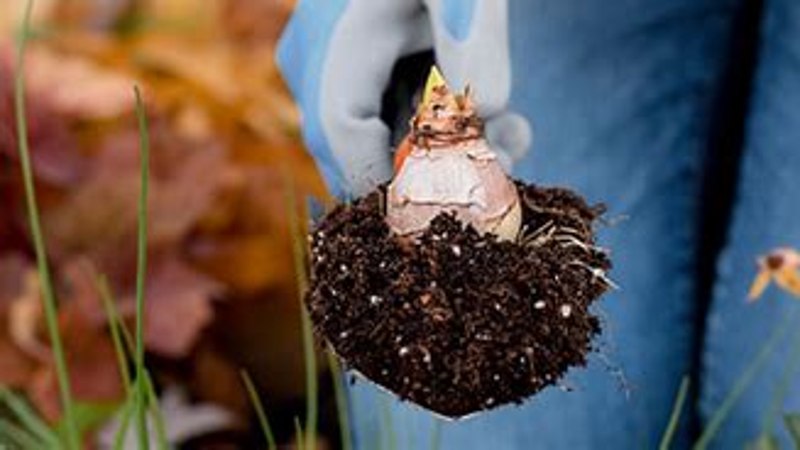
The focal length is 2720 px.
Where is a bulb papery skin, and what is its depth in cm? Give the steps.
Location: (453, 189)
Edges: (390, 187), (517, 194)
Size in the image = √((517 − 390)² + (194 − 187)²) = 127 px
Actual size ≈ 4.9 cm
Depth = focal length × actual size ÷ size in the image = 2720 × 4.9 ÷ 127 = 104.9 cm
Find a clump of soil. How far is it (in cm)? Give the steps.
Location: (458, 299)
Edges: (307, 302), (610, 284)
Size in the image = √((610 − 307)² + (302 − 284)²) = 304 px
Actual size ≈ 11.8 cm
Depth = focal length × actual size ÷ size in the image = 2720 × 11.8 ÷ 304 = 105.6 cm
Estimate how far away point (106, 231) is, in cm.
186.3
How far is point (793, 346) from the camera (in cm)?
165.6
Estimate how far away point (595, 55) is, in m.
1.712
